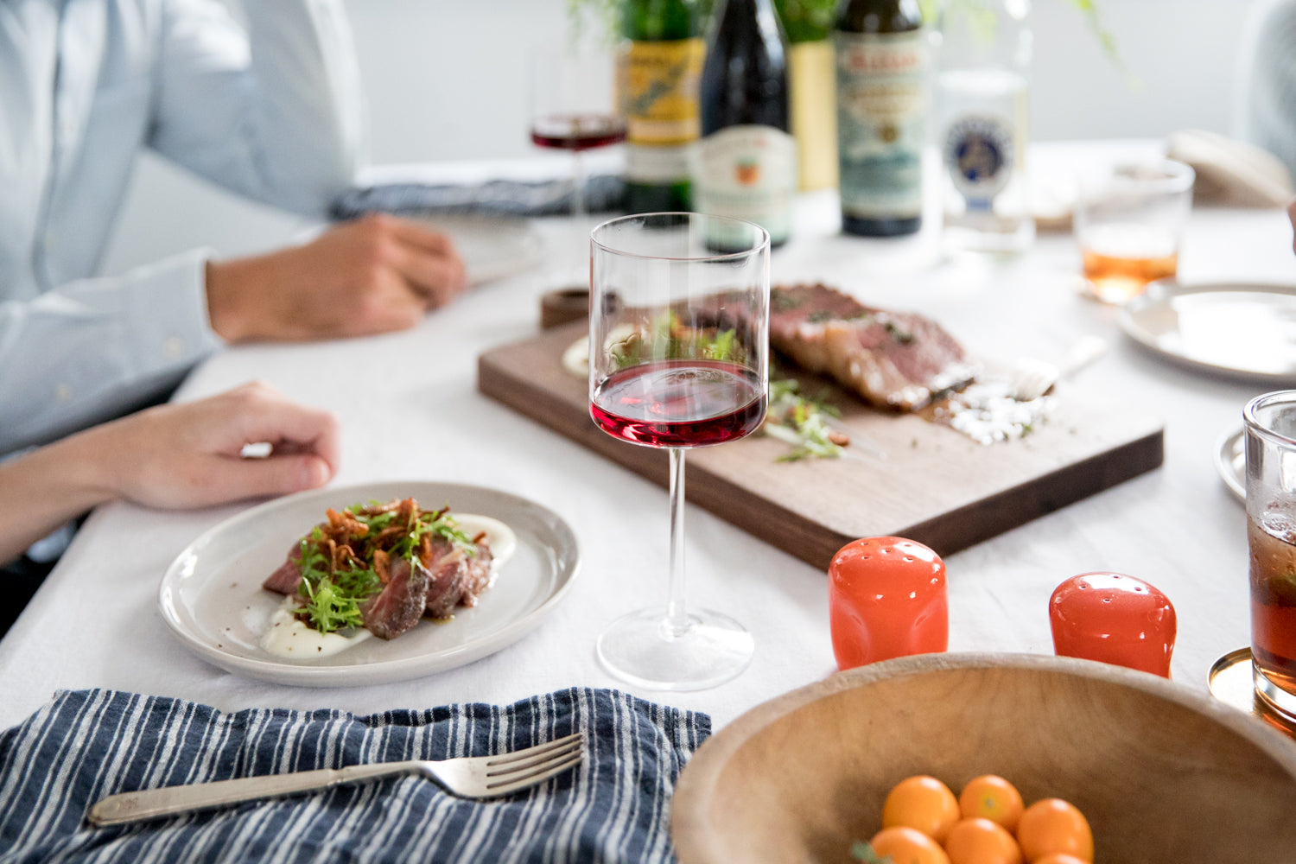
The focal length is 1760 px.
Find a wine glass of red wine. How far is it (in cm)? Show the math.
Pixel: (679, 399)
Edge pixels: (676, 687), (679, 212)
Apparent size = sqrt((679 - 676)**2 + (687 - 212)**2) = 475 px
Real size ~ 21.7 cm
Depth = focal length * real size / apparent size = 1760 * 21.7 / 475 = 80.4 cm
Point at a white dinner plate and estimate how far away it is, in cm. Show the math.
Pixel: (267, 536)
Edge pixels: (158, 602), (578, 568)
Apparent size = sqrt((578 - 158)**2 + (602 - 568)**2) = 421 px
Real size ~ 21.3 cm
Depth = focal length * real size / apparent size = 1760 * 21.3 / 421 = 89.0 cm
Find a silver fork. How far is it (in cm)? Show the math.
Pixel: (297, 783)
Edge pixels: (87, 814), (581, 755)
Apparent size = sqrt((581 - 87)**2 + (814 - 755)**2) = 498 px
Real size ~ 21.2 cm
Depth = focal length * real size / apparent size = 1760 * 21.2 / 498 = 74.9 cm
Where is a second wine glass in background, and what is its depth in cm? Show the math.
Pixel: (574, 132)
Edge pixels: (574, 47), (577, 285)
Apparent size = sqrt((577 - 574)**2 + (285 - 47)**2) = 238 px
Real size ~ 17.9 cm
Depth = focal length * real size / apparent size = 1760 * 17.9 / 238 = 132.4 cm
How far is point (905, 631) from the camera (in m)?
0.808
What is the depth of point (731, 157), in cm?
134.2
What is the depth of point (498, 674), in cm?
84.7
